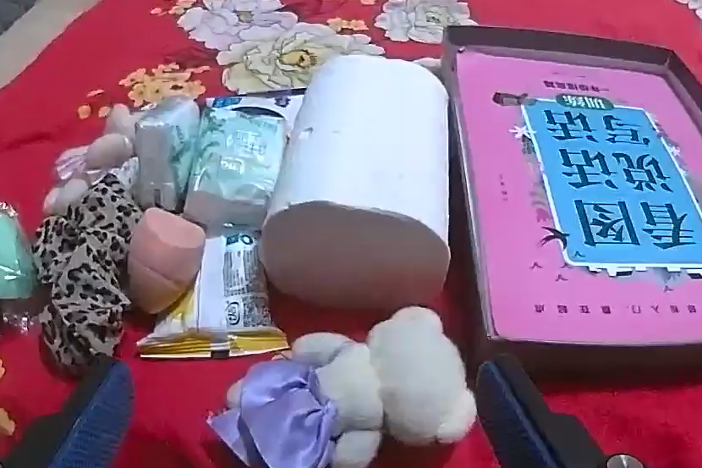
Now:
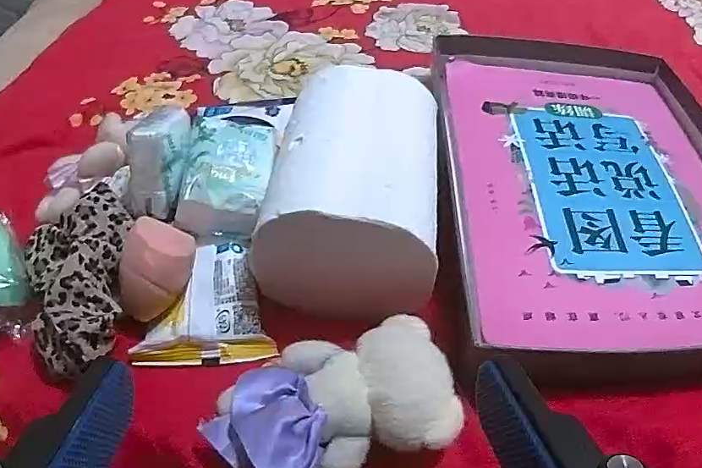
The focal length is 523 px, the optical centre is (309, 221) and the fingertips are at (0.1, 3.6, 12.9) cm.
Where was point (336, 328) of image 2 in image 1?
[347, 320]
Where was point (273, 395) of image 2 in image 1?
[283, 388]
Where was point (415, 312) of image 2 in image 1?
[427, 304]
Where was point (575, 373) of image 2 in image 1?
[588, 366]
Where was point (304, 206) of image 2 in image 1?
[316, 196]
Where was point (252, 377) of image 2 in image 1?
[262, 370]
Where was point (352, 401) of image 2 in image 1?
[363, 395]
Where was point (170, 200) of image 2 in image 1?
[179, 191]
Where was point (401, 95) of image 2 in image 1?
[412, 85]
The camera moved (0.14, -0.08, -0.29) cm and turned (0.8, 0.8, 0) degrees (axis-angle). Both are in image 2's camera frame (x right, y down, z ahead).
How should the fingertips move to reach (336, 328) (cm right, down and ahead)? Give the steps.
Same point in image 1: (347, 320)
Lens distortion: small
Without the rotation = (347, 320) rotated by (-0.8, -0.8, 0) degrees = (340, 327)
Shift in x = 340 - 336 = 4 px, too small to triangulate
Depth by eye ~ 26.5 cm
Right of the camera = (x - centre x) * depth / focal length = (336 - 309) * 26.5 / 523 = 1.4 cm
Down from the camera = (y - centre y) * depth / focal length = (328 - 221) * 26.5 / 523 = 5.4 cm
From the fingertips = (right, down, depth) - fingertips = (1.4, 5.4, 26.5) - (0.1, 3.6, 12.9) = (1.3, 1.8, 13.6) cm
If I closed now, would that point be between the fingertips? no
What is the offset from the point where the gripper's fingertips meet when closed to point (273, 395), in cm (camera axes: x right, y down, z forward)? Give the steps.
Same point in image 1: (283, 388)
Lens distortion: small
Without the rotation = (283, 388) rotated by (-0.8, -0.8, 0) degrees = (276, 396)
Shift in x = 276 - 273 = 3 px, too small to triangulate
Depth by eye ~ 20.8 cm
Right of the camera ~ -1.5 cm
Down from the camera ~ 7.2 cm
From the fingertips = (right, down, depth) - fingertips = (-1.5, 7.2, 20.8) - (0.1, 3.6, 12.9) = (-1.6, 3.6, 7.9) cm
If I closed now, would that point be between the fingertips? no
